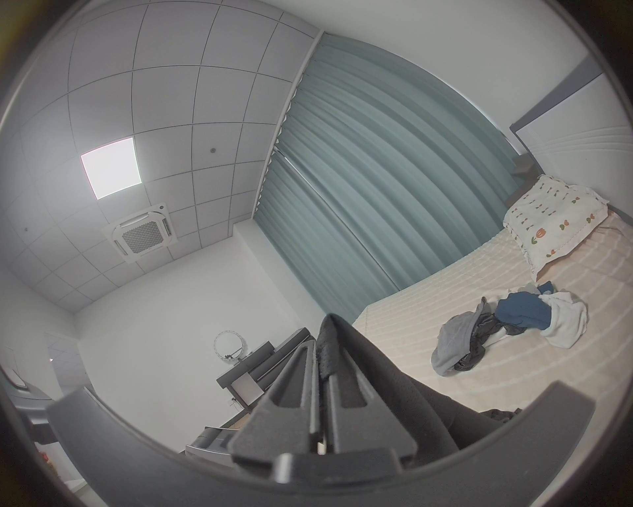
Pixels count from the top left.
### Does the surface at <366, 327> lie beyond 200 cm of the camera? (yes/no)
No

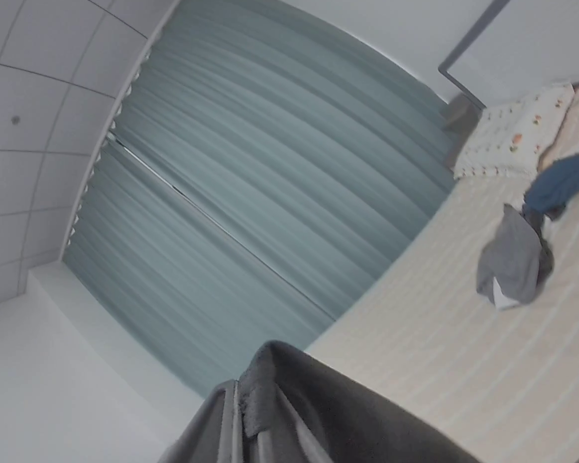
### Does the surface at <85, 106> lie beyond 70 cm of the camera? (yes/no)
Yes

